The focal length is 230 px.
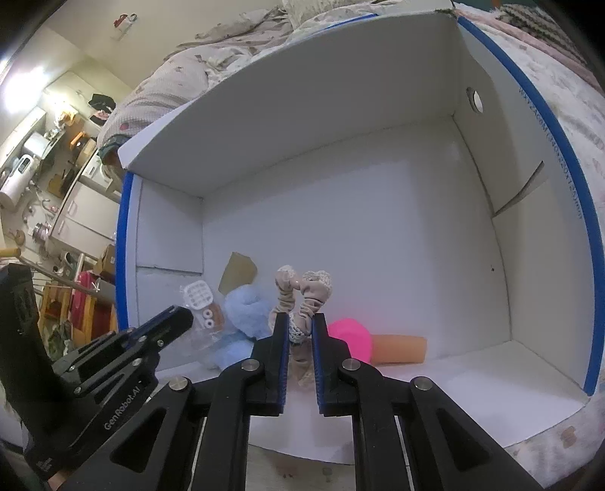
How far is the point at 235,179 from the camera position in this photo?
26.7 cm

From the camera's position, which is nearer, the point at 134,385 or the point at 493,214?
the point at 134,385

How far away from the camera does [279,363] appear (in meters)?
0.082

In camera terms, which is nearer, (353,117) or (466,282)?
(466,282)

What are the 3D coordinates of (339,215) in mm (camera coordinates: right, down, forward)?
(35, -42, 207)

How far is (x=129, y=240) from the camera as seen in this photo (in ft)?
0.625

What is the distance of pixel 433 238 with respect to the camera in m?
0.169

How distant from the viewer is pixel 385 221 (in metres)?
0.188

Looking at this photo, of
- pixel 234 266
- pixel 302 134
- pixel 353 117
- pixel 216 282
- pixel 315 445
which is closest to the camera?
pixel 315 445

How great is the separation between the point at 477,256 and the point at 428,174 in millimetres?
83

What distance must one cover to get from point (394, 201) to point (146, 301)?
10.17 inches

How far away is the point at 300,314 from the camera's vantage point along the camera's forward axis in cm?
12.2

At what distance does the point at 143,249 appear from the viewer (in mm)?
206

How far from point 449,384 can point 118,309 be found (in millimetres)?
281

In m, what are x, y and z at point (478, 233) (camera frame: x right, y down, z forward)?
(0.146, -0.023, 0.151)

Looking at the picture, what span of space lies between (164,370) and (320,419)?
7.10 inches

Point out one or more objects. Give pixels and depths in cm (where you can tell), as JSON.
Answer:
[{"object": "white box", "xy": [378, 226], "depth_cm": 19.0}, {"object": "beige scrunchie", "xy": [302, 298]}]

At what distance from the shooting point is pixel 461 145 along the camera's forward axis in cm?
15.7
